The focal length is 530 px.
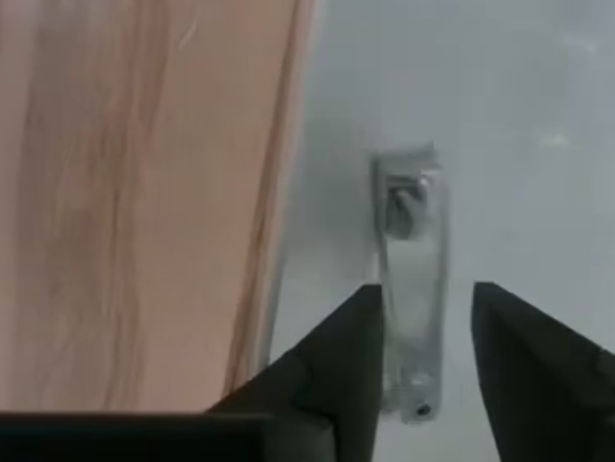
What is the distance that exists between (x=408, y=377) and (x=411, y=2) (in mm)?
99

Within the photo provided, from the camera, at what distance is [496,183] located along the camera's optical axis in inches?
5.14

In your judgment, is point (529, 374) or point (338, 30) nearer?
point (529, 374)

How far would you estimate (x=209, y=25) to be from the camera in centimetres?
11.1

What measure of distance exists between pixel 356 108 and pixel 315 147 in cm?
1.3

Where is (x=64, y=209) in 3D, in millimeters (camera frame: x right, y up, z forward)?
(-51, 5, 122)

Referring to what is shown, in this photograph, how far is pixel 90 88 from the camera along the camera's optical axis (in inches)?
4.47

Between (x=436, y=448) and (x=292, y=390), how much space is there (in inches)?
4.27

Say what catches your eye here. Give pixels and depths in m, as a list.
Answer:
- white bin (596,108): 0.126 m
- nail clipper (408,281): 0.138 m

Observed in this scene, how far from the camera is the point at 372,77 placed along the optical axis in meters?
0.12

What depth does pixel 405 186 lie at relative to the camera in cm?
12.8

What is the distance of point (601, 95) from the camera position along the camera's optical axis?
0.12 m

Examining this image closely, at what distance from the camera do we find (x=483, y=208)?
0.13 metres

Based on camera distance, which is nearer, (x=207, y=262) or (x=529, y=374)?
(x=529, y=374)

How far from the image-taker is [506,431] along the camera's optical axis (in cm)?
8.3

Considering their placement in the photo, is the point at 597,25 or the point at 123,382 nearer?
the point at 597,25

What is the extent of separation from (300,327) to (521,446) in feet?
0.24

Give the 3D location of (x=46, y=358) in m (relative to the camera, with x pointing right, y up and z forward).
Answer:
(-0.060, -0.030, 0.134)
